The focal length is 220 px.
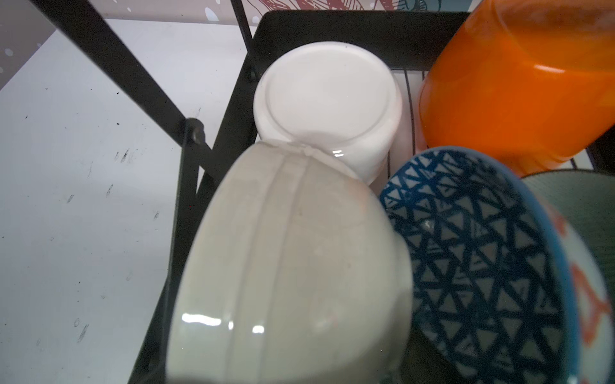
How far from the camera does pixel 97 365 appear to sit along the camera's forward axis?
0.16m

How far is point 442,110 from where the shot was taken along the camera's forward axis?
0.546 ft

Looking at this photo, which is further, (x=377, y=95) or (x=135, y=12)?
(x=135, y=12)

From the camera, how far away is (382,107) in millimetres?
136

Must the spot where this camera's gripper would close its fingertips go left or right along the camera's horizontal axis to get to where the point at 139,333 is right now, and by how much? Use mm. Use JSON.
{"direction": "left", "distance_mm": 127}

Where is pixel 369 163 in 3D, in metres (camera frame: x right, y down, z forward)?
(0.038, -0.014, 0.131)

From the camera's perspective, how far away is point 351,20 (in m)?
0.19

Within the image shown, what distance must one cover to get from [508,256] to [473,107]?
0.09 m

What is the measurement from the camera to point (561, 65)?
0.11 metres

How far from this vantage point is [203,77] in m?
0.27

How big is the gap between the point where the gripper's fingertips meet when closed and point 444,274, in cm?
9.8

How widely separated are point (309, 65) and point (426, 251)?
145 mm

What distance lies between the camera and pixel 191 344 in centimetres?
5.1

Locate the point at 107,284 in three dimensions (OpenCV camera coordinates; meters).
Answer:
(-0.168, 0.075, 0.181)

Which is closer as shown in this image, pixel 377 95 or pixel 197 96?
pixel 377 95

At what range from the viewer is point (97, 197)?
0.704 ft

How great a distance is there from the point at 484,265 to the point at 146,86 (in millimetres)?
170

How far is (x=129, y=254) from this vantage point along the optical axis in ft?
0.62

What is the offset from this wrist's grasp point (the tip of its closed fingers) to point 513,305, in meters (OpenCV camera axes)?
(0.095, -0.001, 0.004)

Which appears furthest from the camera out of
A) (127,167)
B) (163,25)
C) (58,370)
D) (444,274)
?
(163,25)

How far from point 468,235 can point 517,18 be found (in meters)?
0.12

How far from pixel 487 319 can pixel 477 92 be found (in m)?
0.12

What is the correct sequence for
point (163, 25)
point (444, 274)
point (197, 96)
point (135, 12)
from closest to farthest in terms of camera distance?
point (444, 274), point (197, 96), point (163, 25), point (135, 12)

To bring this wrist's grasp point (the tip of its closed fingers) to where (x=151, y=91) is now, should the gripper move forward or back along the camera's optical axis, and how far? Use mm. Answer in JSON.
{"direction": "back", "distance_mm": 18}

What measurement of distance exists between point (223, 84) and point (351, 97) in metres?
0.19

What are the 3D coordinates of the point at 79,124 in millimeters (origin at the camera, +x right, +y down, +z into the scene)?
(-268, -71, 254)

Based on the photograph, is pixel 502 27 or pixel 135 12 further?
pixel 135 12
